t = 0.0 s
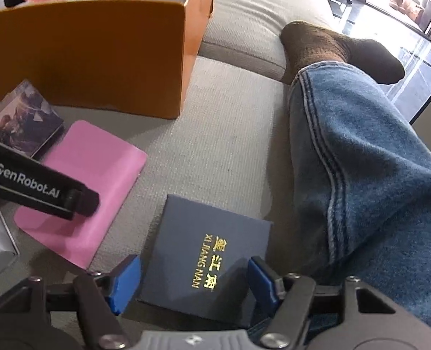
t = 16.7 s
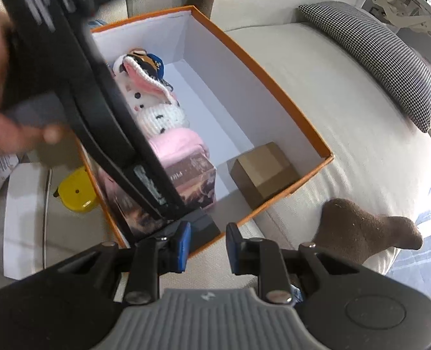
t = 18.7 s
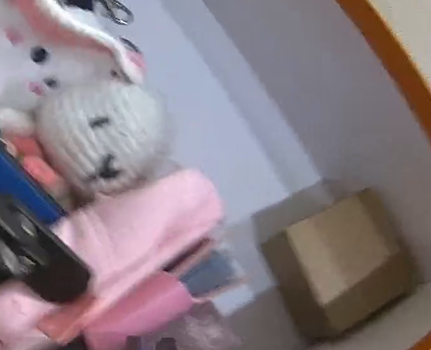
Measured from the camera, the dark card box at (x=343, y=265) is 21 cm away.
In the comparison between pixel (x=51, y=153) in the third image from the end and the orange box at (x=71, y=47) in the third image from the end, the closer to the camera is the orange box at (x=71, y=47) in the third image from the end.
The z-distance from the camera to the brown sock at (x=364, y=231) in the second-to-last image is 25 cm.
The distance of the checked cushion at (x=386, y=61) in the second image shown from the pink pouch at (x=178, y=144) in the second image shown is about 53 cm.
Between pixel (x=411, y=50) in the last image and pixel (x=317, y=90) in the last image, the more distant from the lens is pixel (x=411, y=50) in the last image.
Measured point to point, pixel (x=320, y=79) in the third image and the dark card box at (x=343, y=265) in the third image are 9 cm apart.
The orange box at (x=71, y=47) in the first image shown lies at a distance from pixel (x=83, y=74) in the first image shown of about 3 cm.
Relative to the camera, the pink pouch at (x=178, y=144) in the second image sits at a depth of 21 cm.
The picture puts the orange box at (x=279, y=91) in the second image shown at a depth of 23 cm.
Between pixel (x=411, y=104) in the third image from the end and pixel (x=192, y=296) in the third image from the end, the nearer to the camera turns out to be pixel (x=192, y=296) in the third image from the end.
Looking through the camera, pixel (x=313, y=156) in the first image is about 17 cm away.
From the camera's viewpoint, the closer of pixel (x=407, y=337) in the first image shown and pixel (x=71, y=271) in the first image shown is pixel (x=407, y=337) in the first image shown.
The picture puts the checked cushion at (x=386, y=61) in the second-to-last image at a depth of 40 cm.
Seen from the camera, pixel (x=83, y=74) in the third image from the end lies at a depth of 19 cm.
